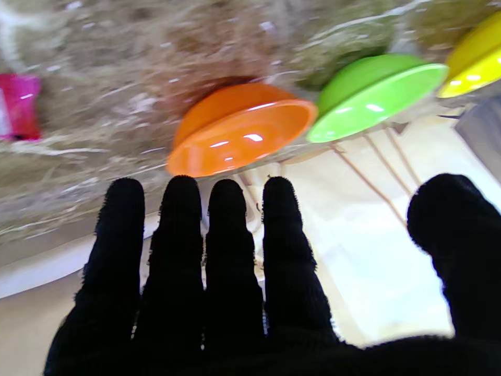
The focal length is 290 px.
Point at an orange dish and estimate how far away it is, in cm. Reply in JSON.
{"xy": [226, 144], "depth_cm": 30.6}
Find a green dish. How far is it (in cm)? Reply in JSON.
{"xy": [382, 84], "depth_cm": 25.8}
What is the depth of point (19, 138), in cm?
22.3
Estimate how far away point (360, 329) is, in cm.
51.5
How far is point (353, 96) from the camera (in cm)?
26.5
